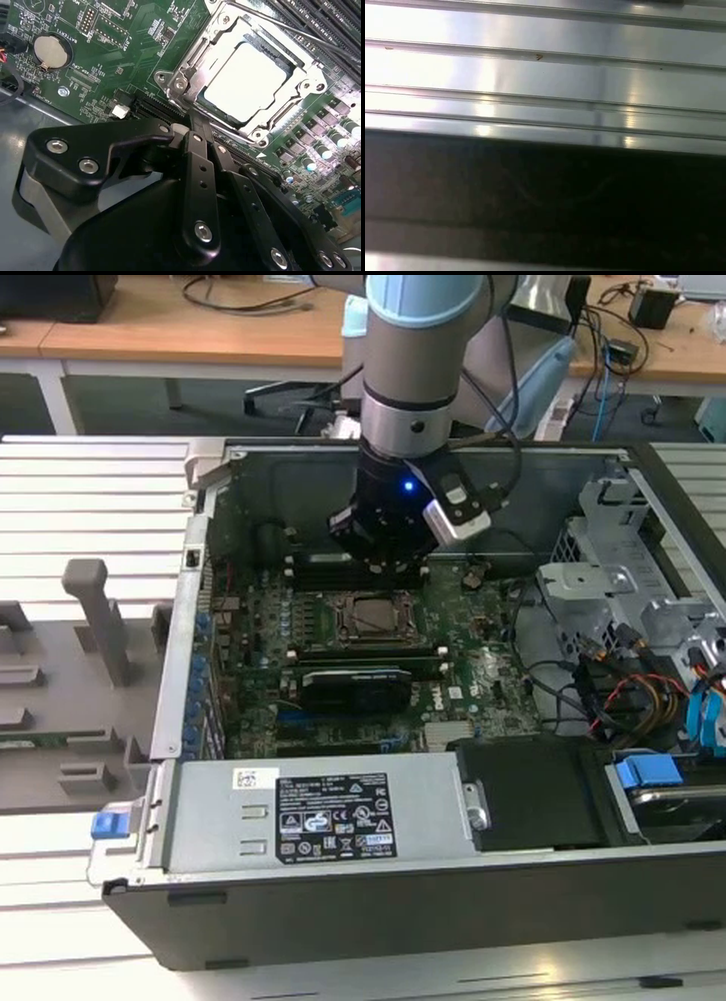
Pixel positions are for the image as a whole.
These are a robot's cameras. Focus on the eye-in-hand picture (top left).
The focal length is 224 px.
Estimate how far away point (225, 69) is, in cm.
14.2
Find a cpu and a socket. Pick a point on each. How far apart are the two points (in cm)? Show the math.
Cpu: at (251, 79), depth ≈ 14.4 cm
Socket: at (242, 70), depth ≈ 14.1 cm
Difference across the image ≈ 0.8 cm
Depth difference = 14.4 - 14.1 = 0.3 cm
Total distance = sqrt(difference across the image^2 + depth difference^2) = sqrt(0.8^2 + 0.3^2) = 0.9 cm
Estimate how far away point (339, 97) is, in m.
0.16
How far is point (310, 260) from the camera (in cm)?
7.6
